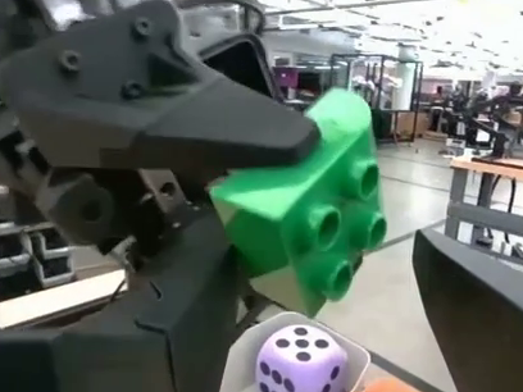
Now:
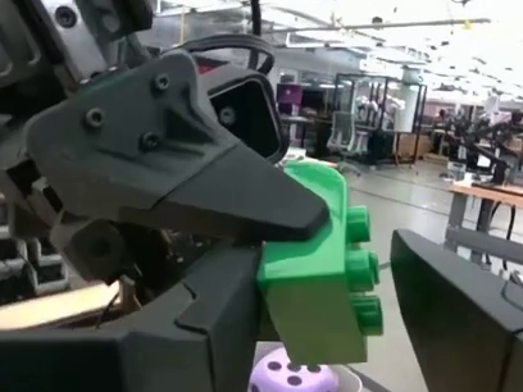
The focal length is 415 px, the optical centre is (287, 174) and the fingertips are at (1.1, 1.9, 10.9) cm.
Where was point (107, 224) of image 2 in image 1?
[95, 185]
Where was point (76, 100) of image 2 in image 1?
[47, 42]
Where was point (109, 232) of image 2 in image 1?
[98, 193]
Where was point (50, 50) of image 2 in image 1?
[24, 1]
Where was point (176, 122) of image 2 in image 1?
[159, 68]
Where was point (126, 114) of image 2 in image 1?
[105, 60]
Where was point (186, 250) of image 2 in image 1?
[183, 215]
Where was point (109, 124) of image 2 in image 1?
[88, 70]
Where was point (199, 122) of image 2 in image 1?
[182, 63]
